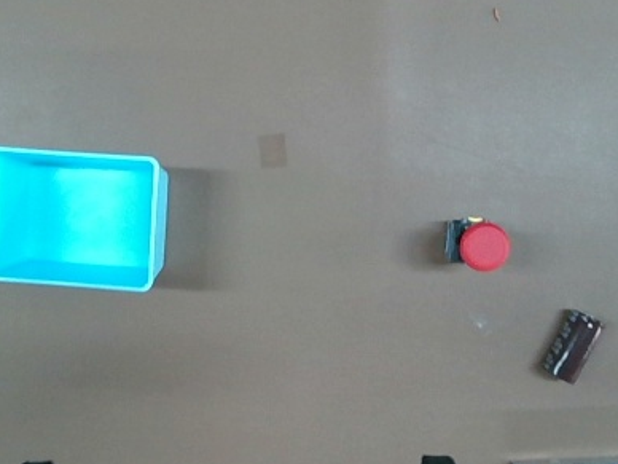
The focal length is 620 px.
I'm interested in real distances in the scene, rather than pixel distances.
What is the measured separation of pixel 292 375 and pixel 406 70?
29.3 centimetres

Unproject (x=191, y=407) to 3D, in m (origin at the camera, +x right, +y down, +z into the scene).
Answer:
(-0.109, 0.163, 0.567)

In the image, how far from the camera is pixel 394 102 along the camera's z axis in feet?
1.82

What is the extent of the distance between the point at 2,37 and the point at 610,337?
61.5cm

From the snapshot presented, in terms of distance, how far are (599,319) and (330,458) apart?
277mm

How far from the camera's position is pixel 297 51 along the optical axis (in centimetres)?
54.9

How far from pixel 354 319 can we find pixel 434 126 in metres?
0.19

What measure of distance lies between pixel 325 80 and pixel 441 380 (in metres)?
0.29

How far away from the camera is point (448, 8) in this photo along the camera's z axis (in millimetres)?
549

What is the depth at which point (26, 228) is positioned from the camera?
54.7 centimetres

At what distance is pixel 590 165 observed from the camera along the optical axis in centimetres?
56.2

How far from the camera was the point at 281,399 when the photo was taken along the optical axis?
569mm

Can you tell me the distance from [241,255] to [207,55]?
0.18 m

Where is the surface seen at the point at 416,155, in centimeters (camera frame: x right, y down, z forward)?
(9.5, -6.8, 55.8)

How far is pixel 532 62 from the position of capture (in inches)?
21.83

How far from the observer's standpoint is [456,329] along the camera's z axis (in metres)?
0.57

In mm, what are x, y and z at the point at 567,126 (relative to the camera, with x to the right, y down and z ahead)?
(230, -93, 559)

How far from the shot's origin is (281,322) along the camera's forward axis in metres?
0.56
